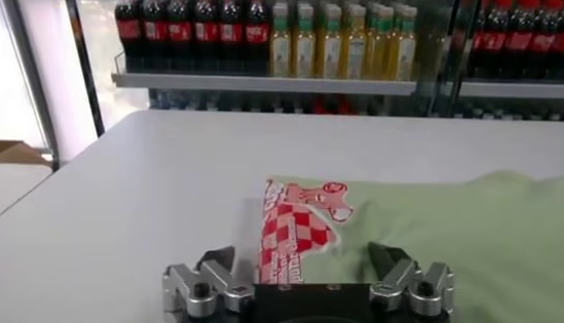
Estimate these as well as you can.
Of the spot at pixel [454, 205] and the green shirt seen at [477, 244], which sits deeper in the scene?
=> spot at pixel [454, 205]
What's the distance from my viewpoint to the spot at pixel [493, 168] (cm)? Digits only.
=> 37.6
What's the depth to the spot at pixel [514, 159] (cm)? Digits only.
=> 39.8
